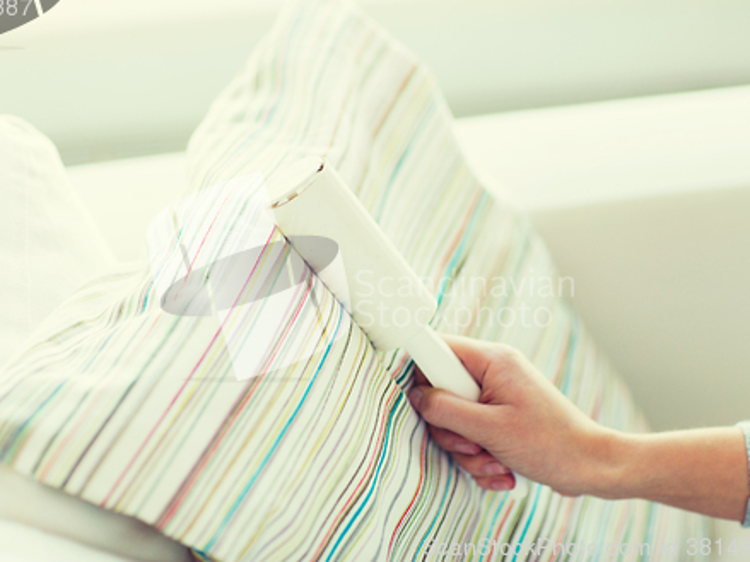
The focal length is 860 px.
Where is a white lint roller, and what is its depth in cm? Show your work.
Position in the image: (364, 270)
Edge pixels: (284, 169), (472, 400)
Size in pixels = √((472 - 284)² + (400 - 169)²) = 298 px
Actual size ≈ 21.0 cm
Depth = focal length × actual size / size in pixels = 860 × 21.0 / 298 = 60.6 cm
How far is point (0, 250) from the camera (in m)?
0.666
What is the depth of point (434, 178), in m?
0.838
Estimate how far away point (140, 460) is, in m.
0.552
